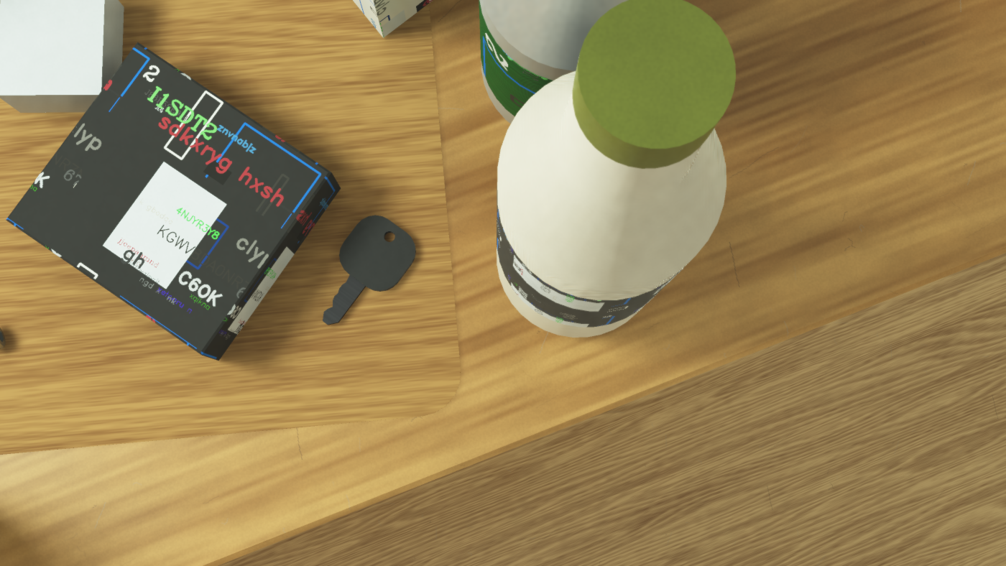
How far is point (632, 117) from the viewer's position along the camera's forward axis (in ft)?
0.791

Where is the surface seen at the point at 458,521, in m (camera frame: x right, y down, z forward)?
(-0.045, 0.243, 1.305)

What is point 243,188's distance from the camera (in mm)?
444

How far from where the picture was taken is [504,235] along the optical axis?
1.179ft

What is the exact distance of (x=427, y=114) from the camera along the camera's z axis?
477mm

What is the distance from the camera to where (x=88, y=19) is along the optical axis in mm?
457

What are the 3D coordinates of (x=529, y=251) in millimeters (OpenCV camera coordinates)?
(7, -8, 331)

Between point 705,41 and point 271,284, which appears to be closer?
point 705,41

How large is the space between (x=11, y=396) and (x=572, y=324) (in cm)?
20.6

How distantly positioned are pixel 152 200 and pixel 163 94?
0.125ft

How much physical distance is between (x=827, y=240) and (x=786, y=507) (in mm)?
888

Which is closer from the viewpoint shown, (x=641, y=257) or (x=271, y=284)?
(x=641, y=257)

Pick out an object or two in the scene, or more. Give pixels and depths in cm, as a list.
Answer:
- key (371, 262): 46.7 cm
- bottle (615, 169): 26.5 cm

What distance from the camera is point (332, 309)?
46.5 centimetres

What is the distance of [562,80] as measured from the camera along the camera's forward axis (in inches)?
12.98

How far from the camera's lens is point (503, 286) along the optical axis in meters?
0.464

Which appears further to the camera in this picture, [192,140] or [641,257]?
[192,140]

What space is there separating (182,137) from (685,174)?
0.727 ft
